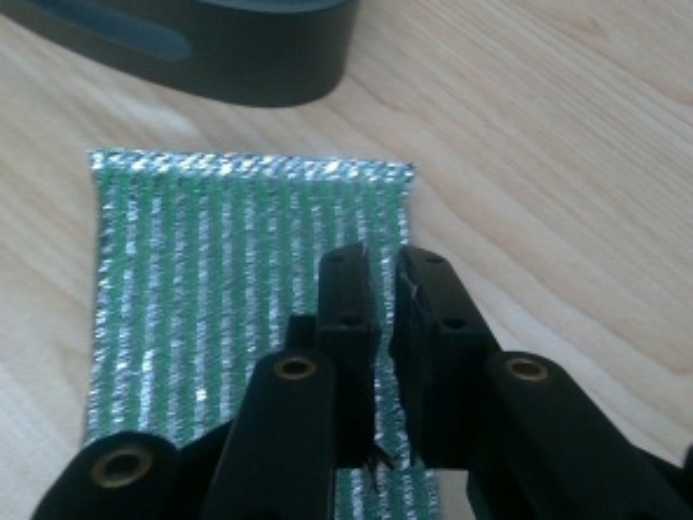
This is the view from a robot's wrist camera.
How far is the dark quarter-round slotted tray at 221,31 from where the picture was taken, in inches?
Roughly 5.4 in
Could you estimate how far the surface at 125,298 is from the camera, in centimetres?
Roughly 13.9 cm
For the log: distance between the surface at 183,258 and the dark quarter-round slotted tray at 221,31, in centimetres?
Roughly 6.4 cm
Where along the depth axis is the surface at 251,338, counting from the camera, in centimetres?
Roughly 14.1 cm
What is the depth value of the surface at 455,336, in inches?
Roughly 3.0 in
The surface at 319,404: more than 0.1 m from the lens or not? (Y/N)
N
